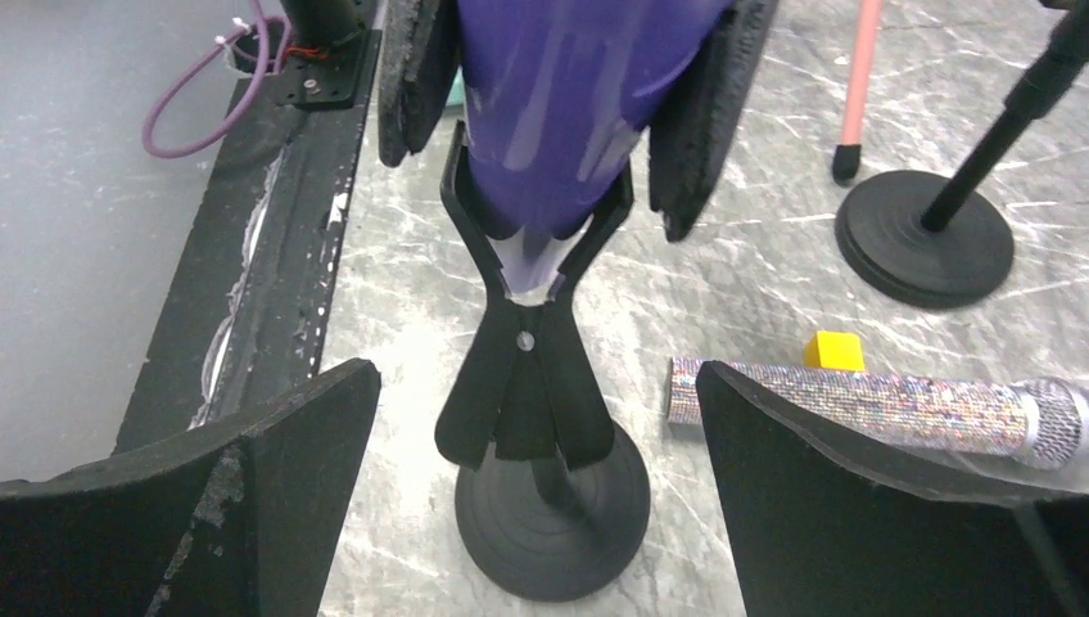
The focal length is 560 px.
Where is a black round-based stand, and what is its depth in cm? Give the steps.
Position in the image: (550, 521)
Edges: (463, 539), (649, 502)
Apparent size = sqrt((649 - 463)**2 + (539 - 502)**2) = 190 px
Real size ~ 10.6 cm
Distance from the camera = focal length * real size / apparent size = 560 * 10.6 / 190 = 31.2 cm
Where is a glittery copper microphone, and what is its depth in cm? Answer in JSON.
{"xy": [1022, 420], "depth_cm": 29.0}
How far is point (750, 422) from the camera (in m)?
0.110
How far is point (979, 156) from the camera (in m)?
0.331
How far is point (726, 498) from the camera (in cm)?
12.7
